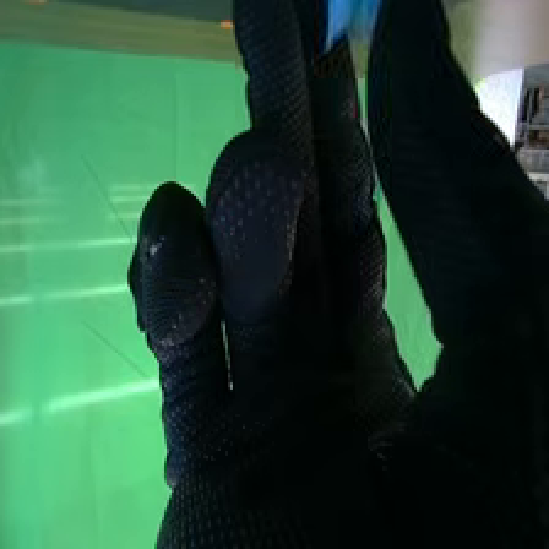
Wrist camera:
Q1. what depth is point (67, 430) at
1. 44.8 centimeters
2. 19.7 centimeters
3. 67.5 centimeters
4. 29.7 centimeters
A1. 3. 67.5 centimeters

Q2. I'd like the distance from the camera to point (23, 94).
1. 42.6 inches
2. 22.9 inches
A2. 2. 22.9 inches

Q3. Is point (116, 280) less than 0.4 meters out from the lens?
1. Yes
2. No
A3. 2. No

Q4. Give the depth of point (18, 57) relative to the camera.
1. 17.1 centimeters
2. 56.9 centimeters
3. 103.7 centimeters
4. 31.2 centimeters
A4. 2. 56.9 centimeters

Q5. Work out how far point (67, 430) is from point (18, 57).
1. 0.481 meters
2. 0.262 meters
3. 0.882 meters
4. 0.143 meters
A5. 1. 0.481 meters

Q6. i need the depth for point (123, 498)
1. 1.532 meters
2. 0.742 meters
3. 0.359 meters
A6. 2. 0.742 meters

